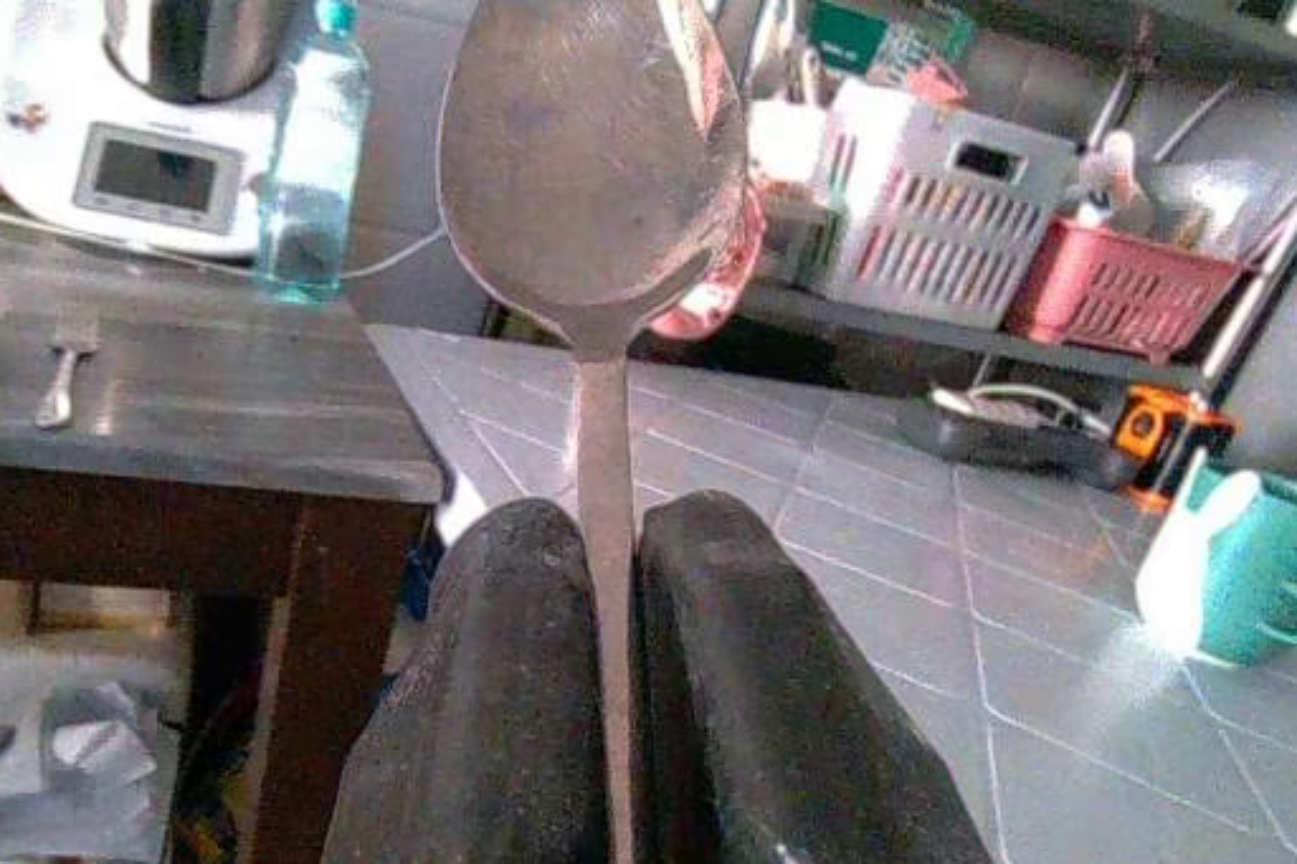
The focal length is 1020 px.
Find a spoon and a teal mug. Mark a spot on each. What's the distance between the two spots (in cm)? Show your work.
Spoon: at (594, 110), depth: about 12.9 cm
Teal mug: at (1242, 568), depth: about 53.2 cm
Offset in the image plane: about 38.7 cm
Depth offset = 53.2 - 12.9 = 40.3 cm
Straight-line distance = sqrt(offset in the image plane^2 + depth offset^2) = sqrt(38.7^2 + 40.3^2) = 55.9 cm
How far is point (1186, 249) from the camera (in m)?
1.060
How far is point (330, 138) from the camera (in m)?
0.794
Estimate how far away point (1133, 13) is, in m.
1.007
